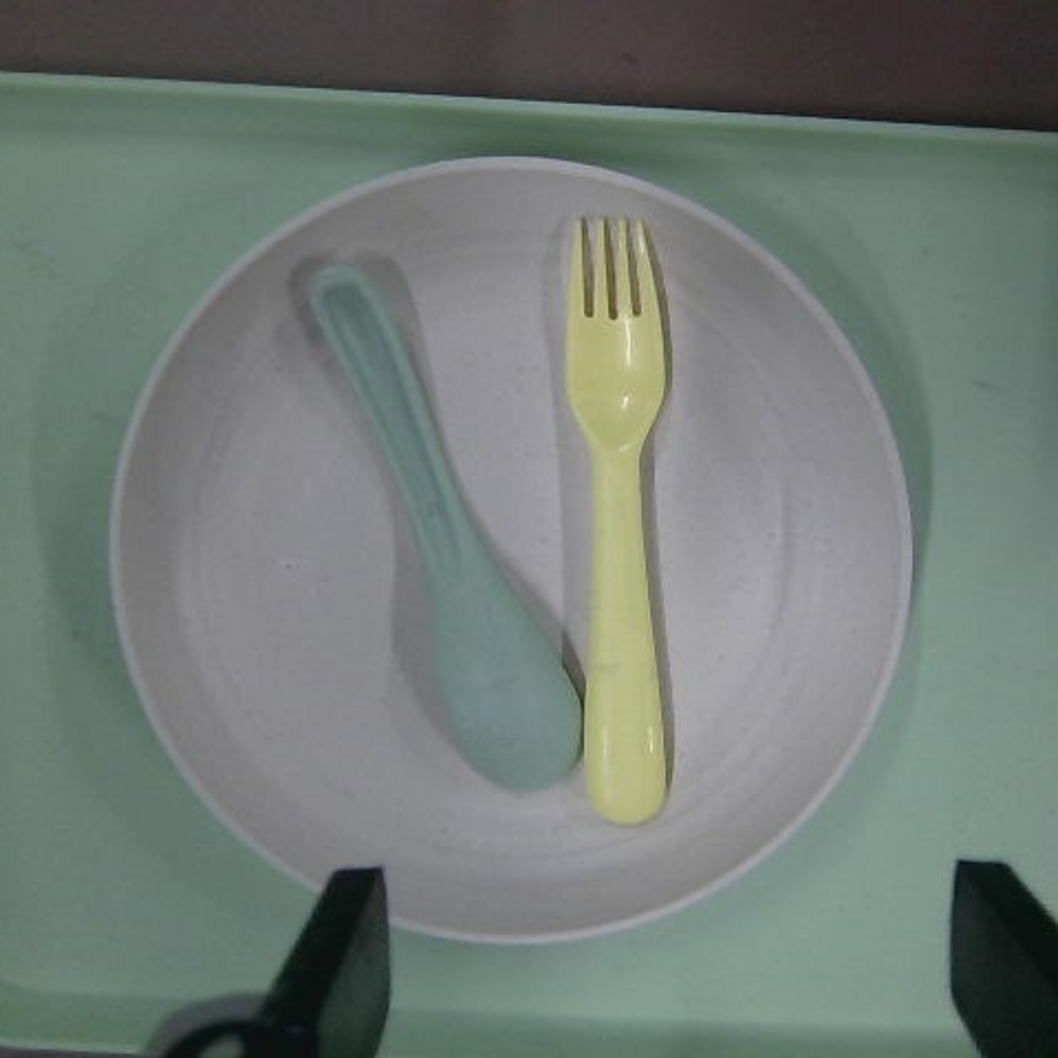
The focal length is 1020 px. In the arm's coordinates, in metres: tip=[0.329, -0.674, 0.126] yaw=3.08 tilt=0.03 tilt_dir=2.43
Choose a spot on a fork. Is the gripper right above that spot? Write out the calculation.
Fork: pixel (622, 574)
Going straight down, the gripper lands at: (628, 698)
Offset right in the image ≈ -0.001 m
Offset up in the image ≈ 0.034 m
Image right, in the arm's axes = (cos(yaw), sin(yaw)) = (cos(3.08), sin(3.08)) = (-0.998, 0.062)
Image up, in the arm's axes = (-sin(yaw), cos(yaw)) = (-0.062, -0.998)
Move = offset right × image right + offset up × image up = -0.001 × (-0.998, 0.062) + 0.034 × (-0.062, -0.998) = (-0.001, -0.034) m
Goal = tip + move = (0.329, -0.674) + (-0.001, -0.034) = (0.328, -0.708) m
Distance to move = √((-0.001)² + (-0.034)²) = 0.034 m
Lined up (within 0.02 m)? 0.034 ≥ 0.02, so no
